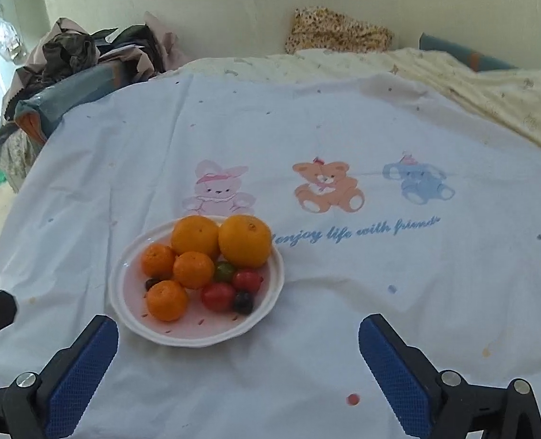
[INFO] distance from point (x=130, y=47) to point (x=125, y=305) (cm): 92.9
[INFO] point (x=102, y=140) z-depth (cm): 53.0
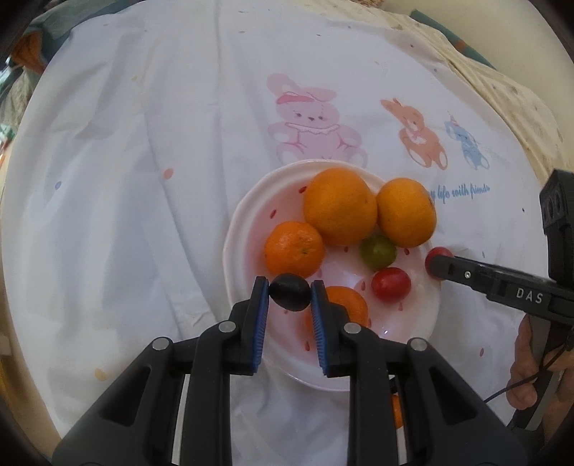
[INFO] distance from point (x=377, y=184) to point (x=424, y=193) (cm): 5.4
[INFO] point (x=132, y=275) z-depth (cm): 12.5
